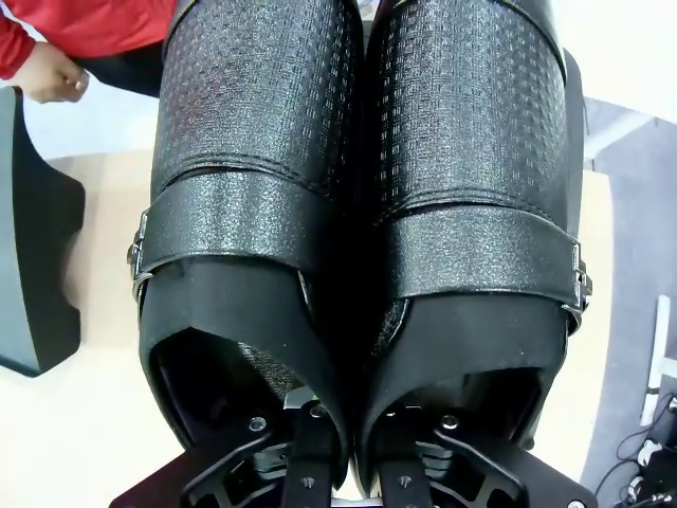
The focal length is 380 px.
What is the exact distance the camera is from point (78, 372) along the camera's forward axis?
12.32 inches

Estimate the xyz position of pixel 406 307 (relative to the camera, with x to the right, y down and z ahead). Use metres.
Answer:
(0.016, 0.011, 0.091)

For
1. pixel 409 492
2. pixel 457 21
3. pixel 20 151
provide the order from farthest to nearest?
pixel 20 151, pixel 457 21, pixel 409 492

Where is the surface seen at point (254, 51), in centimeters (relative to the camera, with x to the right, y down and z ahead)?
(-2.4, -6.0, 9.6)

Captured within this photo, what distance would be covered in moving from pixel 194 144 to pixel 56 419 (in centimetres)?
40.8

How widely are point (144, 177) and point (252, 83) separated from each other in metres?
0.269

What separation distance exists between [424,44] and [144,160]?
11.76 inches

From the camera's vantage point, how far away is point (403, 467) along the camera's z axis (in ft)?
0.264

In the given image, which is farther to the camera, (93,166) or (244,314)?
(93,166)

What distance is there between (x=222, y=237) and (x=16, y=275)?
11.03 inches

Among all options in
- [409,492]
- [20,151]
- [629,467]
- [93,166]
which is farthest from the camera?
[629,467]

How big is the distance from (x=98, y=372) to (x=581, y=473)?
1.524 feet

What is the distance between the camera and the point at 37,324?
10.06 inches

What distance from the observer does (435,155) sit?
0.095m

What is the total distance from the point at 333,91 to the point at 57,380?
1.334 feet

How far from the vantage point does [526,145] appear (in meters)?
0.092

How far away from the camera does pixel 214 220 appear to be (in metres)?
0.089

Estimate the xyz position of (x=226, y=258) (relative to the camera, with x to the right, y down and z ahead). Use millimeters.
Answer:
(-27, -1, 89)

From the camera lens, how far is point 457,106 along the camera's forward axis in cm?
9.7

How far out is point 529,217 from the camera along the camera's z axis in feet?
0.287

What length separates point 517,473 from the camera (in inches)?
2.85

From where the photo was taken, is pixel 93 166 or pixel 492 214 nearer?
pixel 492 214
